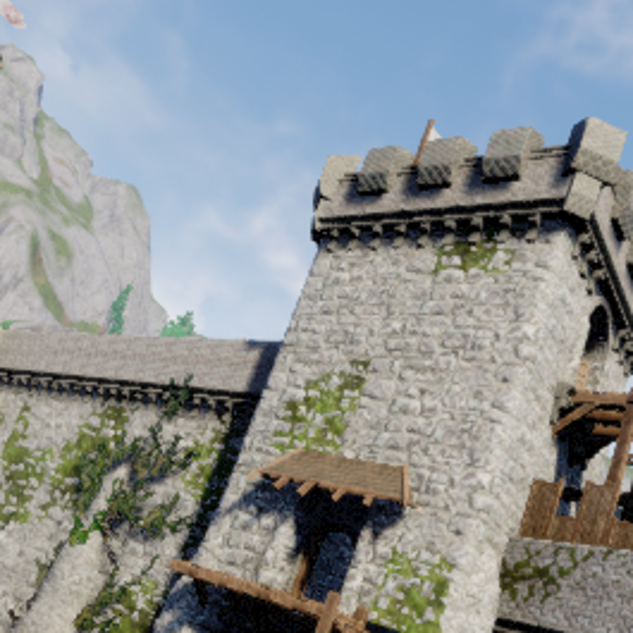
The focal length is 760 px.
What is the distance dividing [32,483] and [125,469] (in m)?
6.75

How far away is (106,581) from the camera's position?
104 feet

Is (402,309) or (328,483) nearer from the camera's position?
(328,483)

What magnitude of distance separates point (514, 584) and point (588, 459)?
8.33m

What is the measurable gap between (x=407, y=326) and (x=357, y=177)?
741 cm

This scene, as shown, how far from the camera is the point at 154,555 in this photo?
31.1 m

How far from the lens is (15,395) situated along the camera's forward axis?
43119 millimetres

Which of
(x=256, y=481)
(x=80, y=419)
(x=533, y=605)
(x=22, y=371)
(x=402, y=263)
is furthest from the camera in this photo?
(x=22, y=371)

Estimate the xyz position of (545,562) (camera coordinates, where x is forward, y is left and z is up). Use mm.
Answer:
(21711, -6715, -7239)

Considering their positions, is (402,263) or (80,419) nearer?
(402,263)

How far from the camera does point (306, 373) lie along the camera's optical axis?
27962mm

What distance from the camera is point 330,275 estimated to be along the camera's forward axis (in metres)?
30.0

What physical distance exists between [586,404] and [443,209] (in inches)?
330

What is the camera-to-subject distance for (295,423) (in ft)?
88.4

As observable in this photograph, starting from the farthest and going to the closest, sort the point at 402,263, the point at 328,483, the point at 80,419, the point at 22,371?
the point at 22,371 → the point at 80,419 → the point at 402,263 → the point at 328,483

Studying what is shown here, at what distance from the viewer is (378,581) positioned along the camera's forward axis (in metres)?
21.9

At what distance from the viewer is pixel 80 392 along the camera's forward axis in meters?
39.8

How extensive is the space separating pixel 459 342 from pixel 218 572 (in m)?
10.7

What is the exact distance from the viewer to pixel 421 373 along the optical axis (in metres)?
25.3

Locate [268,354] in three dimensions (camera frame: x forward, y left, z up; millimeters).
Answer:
(33209, 2091, -1815)

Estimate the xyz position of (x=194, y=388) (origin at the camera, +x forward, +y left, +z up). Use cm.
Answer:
(3454, 556, -339)

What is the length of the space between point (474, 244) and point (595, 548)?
11.0 meters
